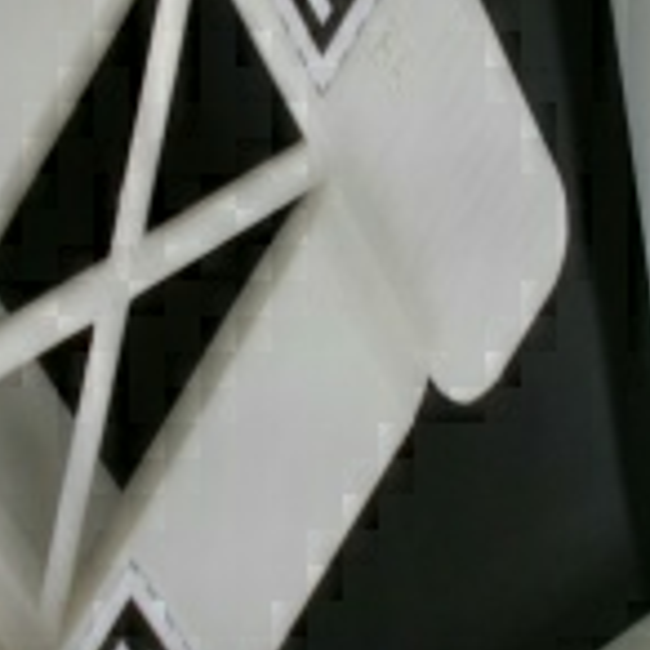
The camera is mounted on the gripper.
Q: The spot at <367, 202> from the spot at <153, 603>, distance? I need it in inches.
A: 2.4in
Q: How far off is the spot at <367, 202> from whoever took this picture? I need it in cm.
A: 13.9cm
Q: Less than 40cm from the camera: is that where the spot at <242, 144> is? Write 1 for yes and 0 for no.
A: 1
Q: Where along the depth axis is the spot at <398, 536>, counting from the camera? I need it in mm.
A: 243mm
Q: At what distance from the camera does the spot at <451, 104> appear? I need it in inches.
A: 5.5in
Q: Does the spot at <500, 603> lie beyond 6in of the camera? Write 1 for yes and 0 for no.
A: 1
